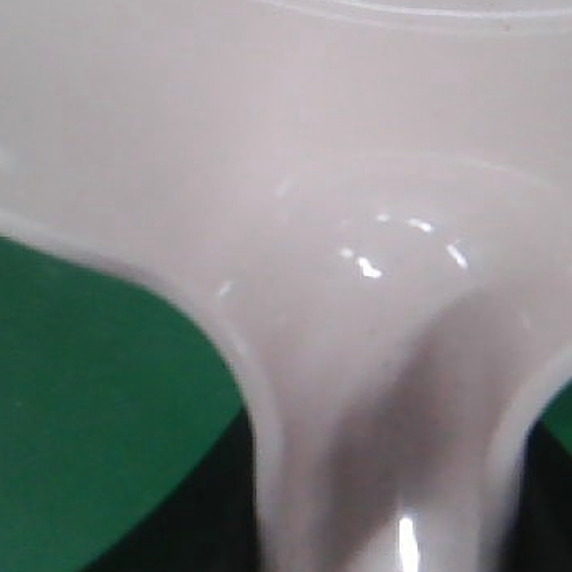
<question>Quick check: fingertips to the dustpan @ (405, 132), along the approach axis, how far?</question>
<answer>about 0.7 inches</answer>
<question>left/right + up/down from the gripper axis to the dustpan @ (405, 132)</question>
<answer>right: 0.1 inches, up: 1.7 inches</answer>
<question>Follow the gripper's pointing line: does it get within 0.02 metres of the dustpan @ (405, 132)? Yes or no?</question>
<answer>no</answer>
